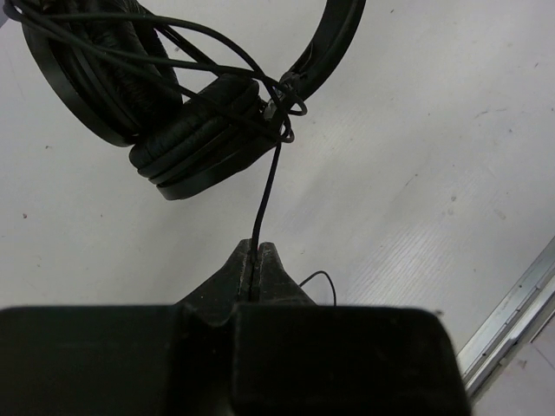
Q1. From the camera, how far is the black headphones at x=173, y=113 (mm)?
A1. The black headphones at x=173, y=113 sits about 168 mm away.

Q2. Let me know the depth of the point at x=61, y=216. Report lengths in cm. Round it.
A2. About 42 cm.

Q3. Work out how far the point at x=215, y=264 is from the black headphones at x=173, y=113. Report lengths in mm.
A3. Best guess: 255 mm.

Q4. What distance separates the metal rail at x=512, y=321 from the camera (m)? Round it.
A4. I'd say 0.36 m.

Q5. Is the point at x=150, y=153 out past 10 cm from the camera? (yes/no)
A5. Yes.

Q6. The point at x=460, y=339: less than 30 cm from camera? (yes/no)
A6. No.

